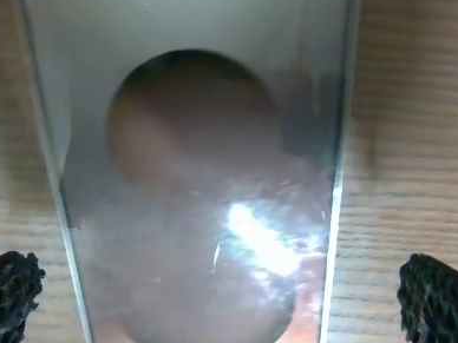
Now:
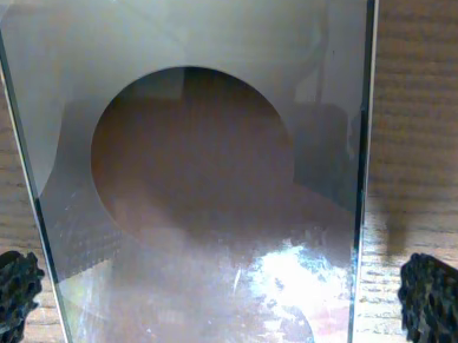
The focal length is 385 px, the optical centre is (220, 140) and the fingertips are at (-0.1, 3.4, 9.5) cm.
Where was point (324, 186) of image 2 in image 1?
[306, 155]
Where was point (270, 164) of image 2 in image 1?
[259, 136]
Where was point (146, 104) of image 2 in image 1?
[151, 83]
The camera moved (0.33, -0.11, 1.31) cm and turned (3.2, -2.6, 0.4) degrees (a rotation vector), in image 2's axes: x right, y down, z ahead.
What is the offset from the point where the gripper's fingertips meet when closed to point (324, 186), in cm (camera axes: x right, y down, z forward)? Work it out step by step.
Same point in image 1: (306, 155)
Lens distortion: small
With the camera's turn undone = (306, 155) rotated by (-3.2, 2.6, -0.4) degrees = (325, 176)
Shift in y = 176 - 186 = -10 px
Pixels from centre = 176 - 140 = 36 px
Depth = (focal length · move down - pixels from centre · move ahead) / shift = (385 · (-0.11) - 36 · 1.31) / (-10) = (-42.35 - 47.16) / (-10) = -89.51 / (-10) = 9.0 cm
Right of the camera = (x - centre x) · depth / focal length = (324 - 220) · 9.0 / 385 = 2.4 cm
Down from the camera = (y - centre y) · depth / focal length = (186 - 140) · 9.0 / 385 = 1.1 cm
Offset = (right, down, depth) - fingertips = (2.4, 1.1, 9.0) - (-0.1, 3.4, 9.5) = (2.5, -2.3, -0.5) cm
Between the fingers? no
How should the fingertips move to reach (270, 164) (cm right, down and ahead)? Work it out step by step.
Same point in image 1: (259, 136)
Lens distortion: small
With the camera's turn undone = (259, 136) rotated by (-3.2, 2.6, -0.4) degrees = (277, 157)
Shift in x = 277 - 270 = 7 px, too small to triangulate
Depth ≈ 9.2 cm
Right of the camera = (x - centre x) · depth / focal length = (270 - 220) · 9.2 / 385 = 1.2 cm
Down from the camera = (y - centre y) · depth / focal length = (164 - 140) · 9.2 / 385 = 0.6 cm
Offset = (right, down, depth) - fingertips = (1.2, 0.6, 9.2) - (-0.1, 3.4, 9.5) = (1.3, -2.8, -0.3) cm
Between the fingers? no
